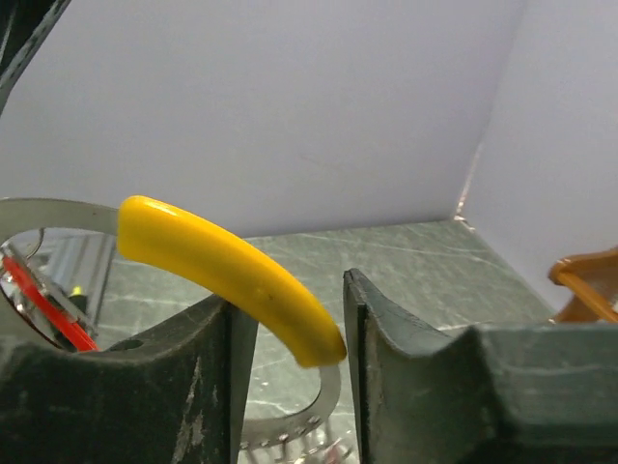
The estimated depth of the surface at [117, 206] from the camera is 0.66 metres.
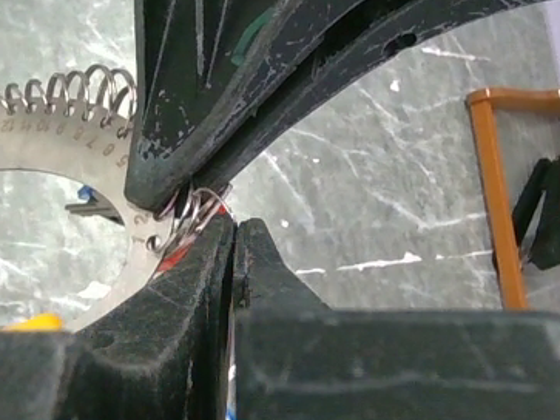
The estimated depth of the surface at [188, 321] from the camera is 0.08 metres.
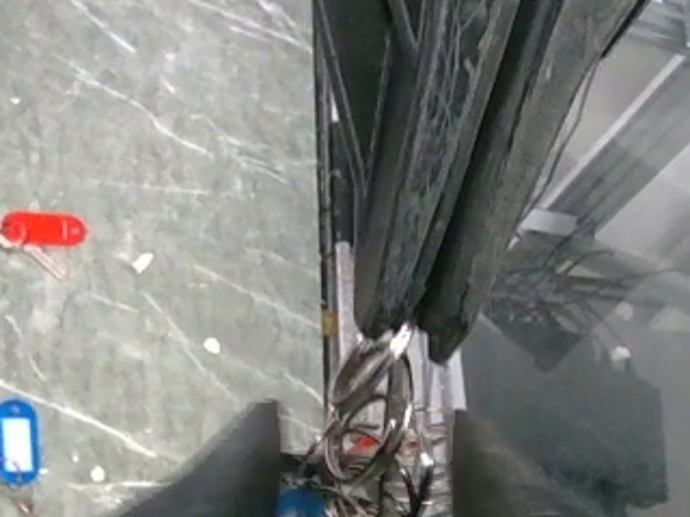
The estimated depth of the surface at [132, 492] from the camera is 0.47 metres.
